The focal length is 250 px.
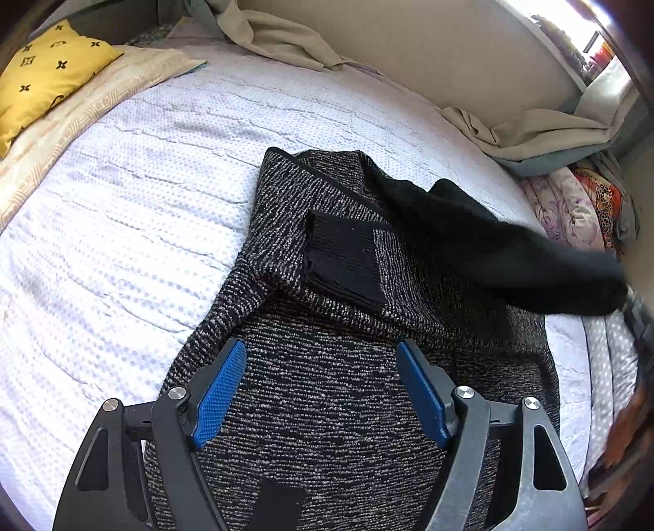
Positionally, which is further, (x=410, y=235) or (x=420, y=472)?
(x=410, y=235)

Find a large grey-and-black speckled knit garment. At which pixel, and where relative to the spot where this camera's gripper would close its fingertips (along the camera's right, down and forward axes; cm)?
(327, 400), offset (0.6, 5.5, 3.6)

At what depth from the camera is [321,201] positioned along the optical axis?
24.2cm

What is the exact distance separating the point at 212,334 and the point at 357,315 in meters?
0.108

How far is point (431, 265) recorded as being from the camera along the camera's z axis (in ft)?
0.837

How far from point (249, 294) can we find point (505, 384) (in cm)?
29.7

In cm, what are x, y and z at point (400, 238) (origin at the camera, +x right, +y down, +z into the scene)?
(8.7, -4.2, 25.9)

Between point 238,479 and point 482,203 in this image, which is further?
point 482,203

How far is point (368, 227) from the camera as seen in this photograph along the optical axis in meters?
0.243

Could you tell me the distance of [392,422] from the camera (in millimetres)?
171

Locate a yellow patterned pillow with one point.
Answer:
(45, 77)

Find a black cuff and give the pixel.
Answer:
(343, 257)

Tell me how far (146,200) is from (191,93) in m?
0.249

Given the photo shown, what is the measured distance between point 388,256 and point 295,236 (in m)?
0.095

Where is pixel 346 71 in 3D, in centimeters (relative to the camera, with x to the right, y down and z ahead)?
(6.9, -54.1, 49.6)

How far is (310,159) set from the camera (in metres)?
0.274

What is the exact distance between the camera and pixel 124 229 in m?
0.176

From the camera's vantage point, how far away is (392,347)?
20.3 cm

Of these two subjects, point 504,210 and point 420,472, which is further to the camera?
point 504,210

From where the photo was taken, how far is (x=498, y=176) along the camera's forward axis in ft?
1.656

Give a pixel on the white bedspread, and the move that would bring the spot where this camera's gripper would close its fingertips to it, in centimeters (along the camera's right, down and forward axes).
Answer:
(123, 204), offset (-19.4, -10.7, 5.5)
